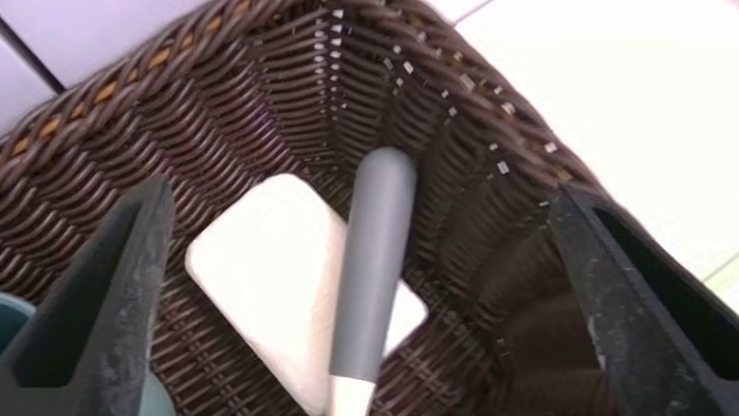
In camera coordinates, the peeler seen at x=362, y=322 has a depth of 0.221 m.
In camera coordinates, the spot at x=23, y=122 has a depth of 0.188 m.
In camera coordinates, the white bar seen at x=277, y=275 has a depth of 0.235 m.
